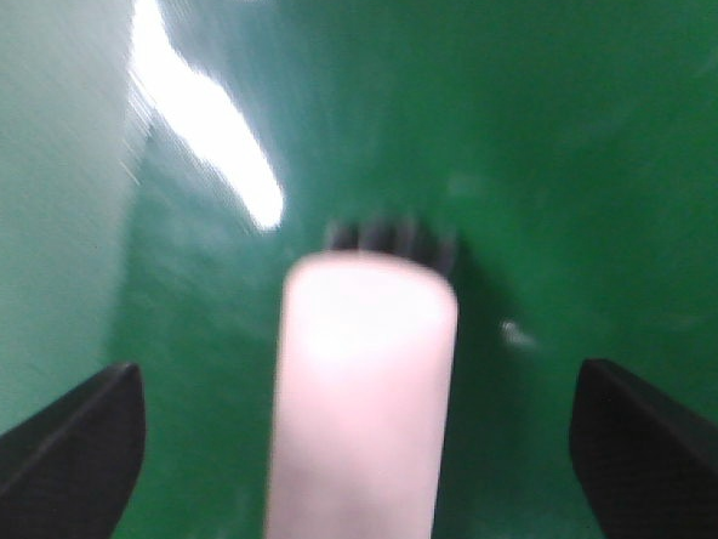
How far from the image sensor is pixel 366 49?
0.601 feet

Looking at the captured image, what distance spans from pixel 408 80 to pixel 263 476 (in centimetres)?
13.9

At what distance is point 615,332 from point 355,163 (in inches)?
3.79

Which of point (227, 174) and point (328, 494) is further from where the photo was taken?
point (227, 174)

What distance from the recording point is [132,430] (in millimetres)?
104

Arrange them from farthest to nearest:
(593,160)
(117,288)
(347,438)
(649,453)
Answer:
(117,288) → (593,160) → (347,438) → (649,453)

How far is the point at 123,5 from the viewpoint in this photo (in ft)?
0.616

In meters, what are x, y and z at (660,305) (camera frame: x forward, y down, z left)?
(0.186, 0.011, -0.093)

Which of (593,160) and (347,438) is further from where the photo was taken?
(593,160)

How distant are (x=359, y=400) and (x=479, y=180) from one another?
8.4cm

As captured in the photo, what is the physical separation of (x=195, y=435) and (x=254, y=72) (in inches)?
4.81

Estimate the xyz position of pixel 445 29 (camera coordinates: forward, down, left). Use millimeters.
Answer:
(180, -72, -26)

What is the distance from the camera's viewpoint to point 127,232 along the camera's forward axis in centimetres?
19.9

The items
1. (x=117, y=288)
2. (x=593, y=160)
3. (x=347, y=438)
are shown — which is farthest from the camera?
(x=117, y=288)

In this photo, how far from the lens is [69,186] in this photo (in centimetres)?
19.9

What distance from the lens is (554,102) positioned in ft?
0.593

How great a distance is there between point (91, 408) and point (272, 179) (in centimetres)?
11.0

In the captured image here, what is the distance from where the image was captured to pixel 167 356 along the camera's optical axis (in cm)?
20.4

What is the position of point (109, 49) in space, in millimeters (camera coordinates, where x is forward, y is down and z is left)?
(191, -70, 79)

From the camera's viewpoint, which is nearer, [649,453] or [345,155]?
[649,453]

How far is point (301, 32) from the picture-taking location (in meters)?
0.184

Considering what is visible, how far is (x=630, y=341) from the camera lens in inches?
7.39

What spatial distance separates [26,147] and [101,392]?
133mm
